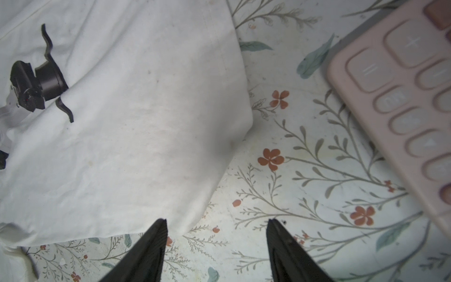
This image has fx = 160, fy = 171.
If the robot turned its wrist camera as little as possible so that the cloth seen at (121,168) just slipped out of view, would it turn right or left?
Right.

If an object sitting exactly at the photo's centre swapped places with the cloth seen at (121,168), which way would the cloth seen at (121,168) move, right or left?
Right.

If the robot turns its camera a little to the left, does the pink-keyed calculator seen at (389,73) move toward the middle of the view?
No.

